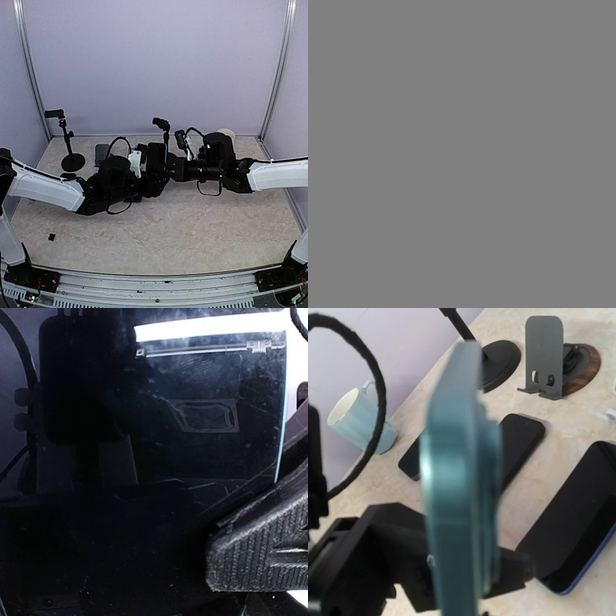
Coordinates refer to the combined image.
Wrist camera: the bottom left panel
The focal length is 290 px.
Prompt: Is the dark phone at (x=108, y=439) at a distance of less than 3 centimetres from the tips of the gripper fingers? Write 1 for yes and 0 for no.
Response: 0

